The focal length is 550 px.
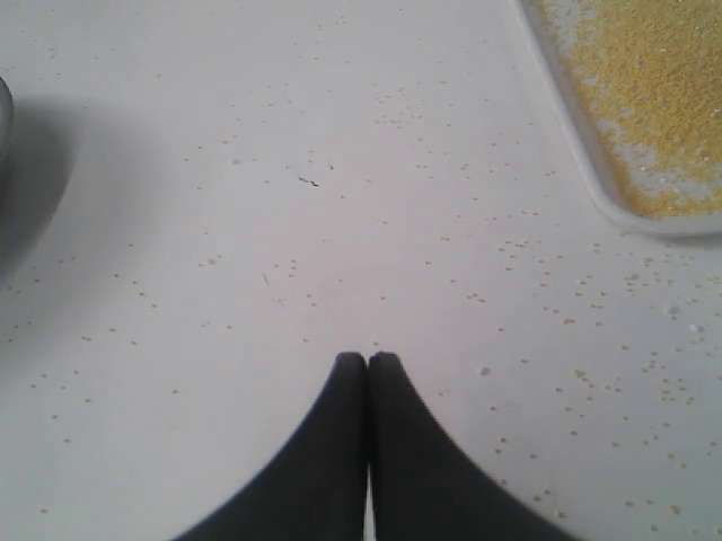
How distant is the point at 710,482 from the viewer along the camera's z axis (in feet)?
0.665

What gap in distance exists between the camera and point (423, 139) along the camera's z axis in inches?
13.06

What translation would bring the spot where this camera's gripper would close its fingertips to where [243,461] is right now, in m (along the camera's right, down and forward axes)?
(-0.048, 0.054, 0.102)

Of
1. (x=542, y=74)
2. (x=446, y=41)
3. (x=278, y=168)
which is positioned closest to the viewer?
(x=278, y=168)

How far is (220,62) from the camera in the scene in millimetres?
401

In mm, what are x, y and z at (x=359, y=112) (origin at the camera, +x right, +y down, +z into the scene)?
(0, -85, 353)

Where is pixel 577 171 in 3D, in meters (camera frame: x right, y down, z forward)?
(0.118, -0.040, 0.304)

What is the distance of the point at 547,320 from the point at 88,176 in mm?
271

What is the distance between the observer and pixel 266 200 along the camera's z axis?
0.310 meters

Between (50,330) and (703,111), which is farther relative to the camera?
(703,111)

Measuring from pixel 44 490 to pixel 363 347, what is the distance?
13.9 cm

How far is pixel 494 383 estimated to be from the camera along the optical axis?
233 mm

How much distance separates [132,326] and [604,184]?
246 mm

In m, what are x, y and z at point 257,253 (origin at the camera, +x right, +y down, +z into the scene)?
(-0.053, 0.004, 0.286)

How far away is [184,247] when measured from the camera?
29.3 centimetres

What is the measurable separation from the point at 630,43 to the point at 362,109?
181 mm

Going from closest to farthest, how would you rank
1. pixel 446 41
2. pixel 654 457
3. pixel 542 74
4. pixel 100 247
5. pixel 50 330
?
pixel 654 457 → pixel 50 330 → pixel 100 247 → pixel 542 74 → pixel 446 41

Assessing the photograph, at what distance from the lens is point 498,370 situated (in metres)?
0.236

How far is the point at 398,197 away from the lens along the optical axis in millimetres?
304

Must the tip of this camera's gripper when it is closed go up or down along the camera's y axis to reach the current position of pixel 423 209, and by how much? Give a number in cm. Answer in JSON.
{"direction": "up", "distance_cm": 5.1}

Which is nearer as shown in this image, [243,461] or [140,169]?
[243,461]

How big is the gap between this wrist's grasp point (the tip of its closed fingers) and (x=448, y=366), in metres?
0.126

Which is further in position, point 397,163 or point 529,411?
point 397,163

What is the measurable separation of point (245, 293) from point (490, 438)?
0.130m

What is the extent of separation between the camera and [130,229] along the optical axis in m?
0.305

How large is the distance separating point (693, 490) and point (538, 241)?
0.399 ft

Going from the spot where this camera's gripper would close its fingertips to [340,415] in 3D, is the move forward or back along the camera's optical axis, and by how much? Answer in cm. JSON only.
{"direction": "back", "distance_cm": 3.0}
